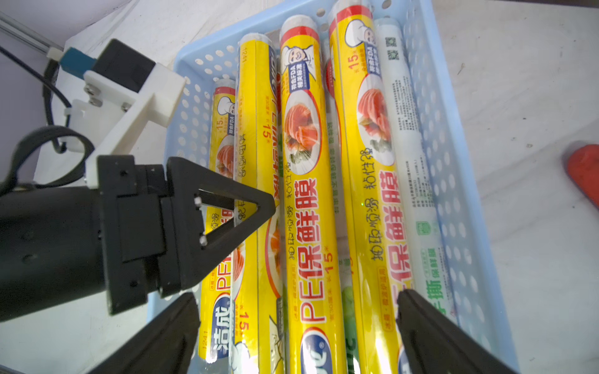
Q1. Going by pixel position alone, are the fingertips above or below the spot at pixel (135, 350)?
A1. above

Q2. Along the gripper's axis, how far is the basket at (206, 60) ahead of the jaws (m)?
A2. 0.223

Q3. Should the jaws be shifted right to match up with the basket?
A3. no

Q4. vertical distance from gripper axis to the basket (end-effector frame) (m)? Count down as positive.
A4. -0.098

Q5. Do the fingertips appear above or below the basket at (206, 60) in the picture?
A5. below

